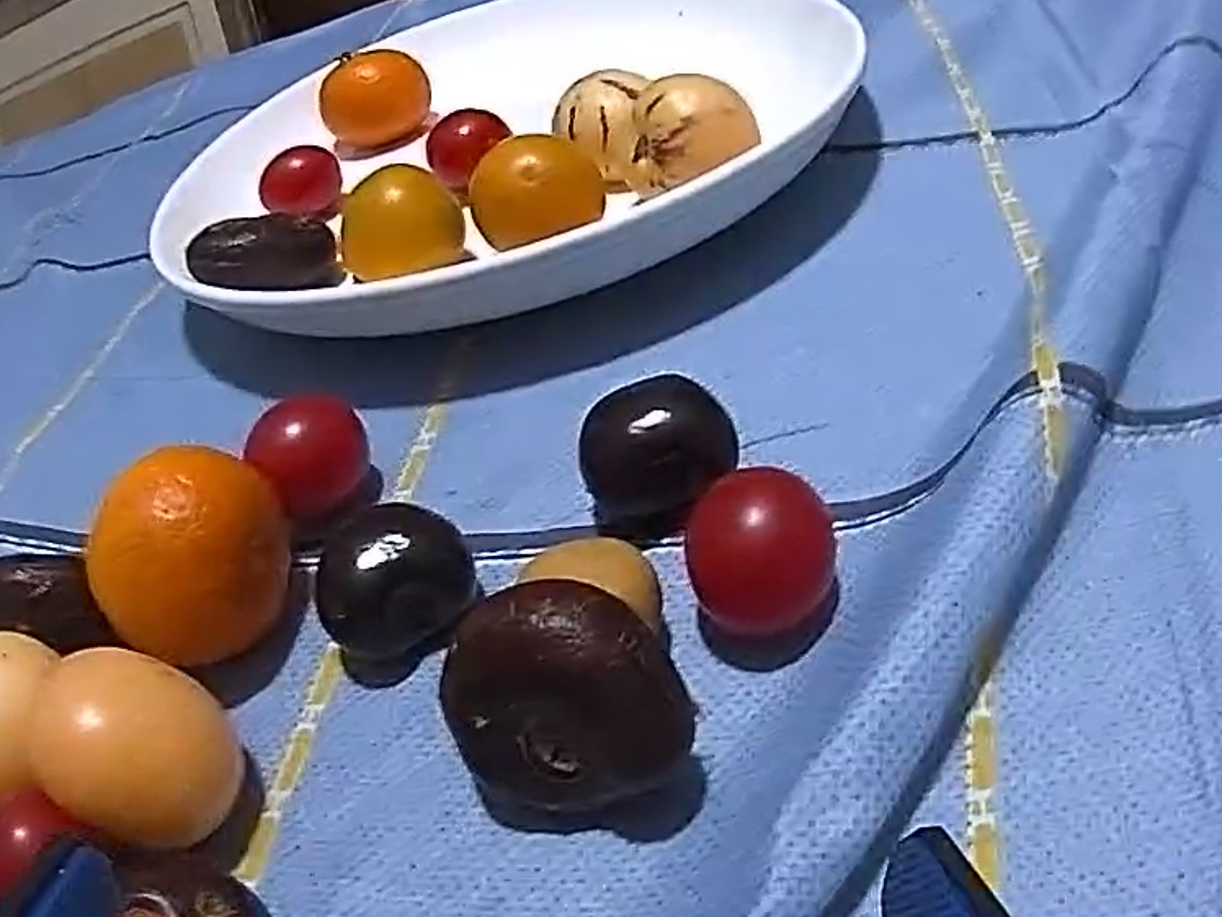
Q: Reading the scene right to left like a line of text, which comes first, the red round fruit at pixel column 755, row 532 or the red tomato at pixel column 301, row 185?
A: the red round fruit
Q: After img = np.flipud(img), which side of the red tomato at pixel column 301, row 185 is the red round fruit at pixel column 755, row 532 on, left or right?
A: right
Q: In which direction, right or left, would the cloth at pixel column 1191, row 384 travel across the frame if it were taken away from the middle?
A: right
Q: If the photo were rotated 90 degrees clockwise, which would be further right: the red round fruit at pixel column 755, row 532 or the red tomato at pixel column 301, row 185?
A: the red tomato
